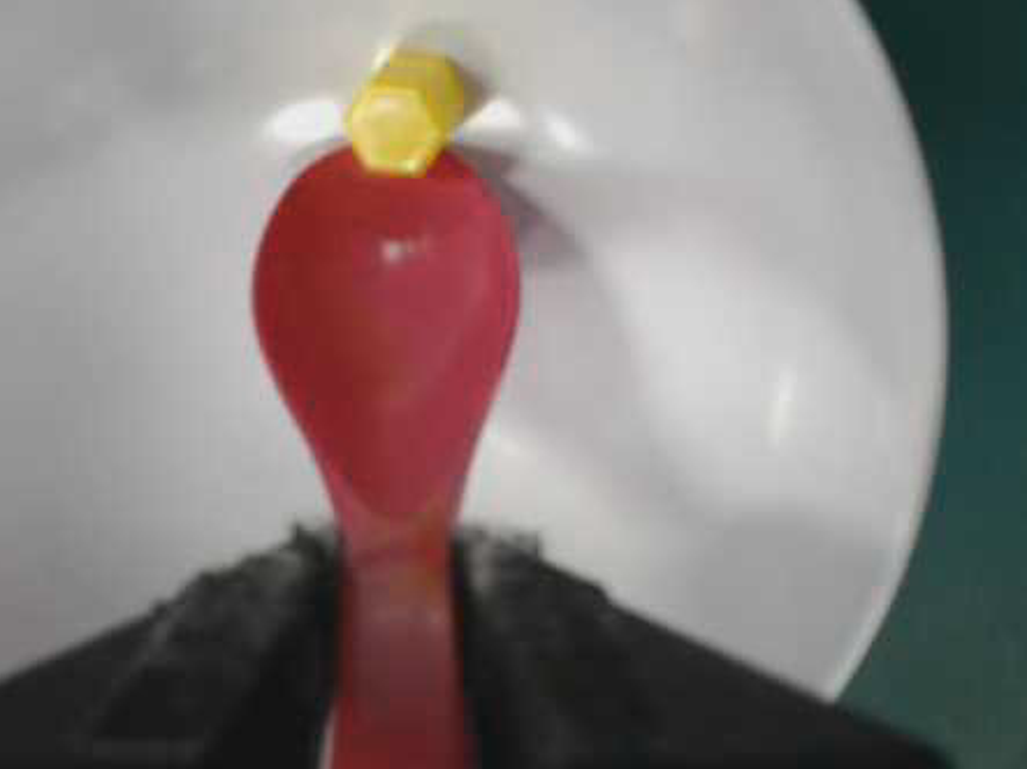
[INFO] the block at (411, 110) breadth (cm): 1.3
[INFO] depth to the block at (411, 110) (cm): 19.6
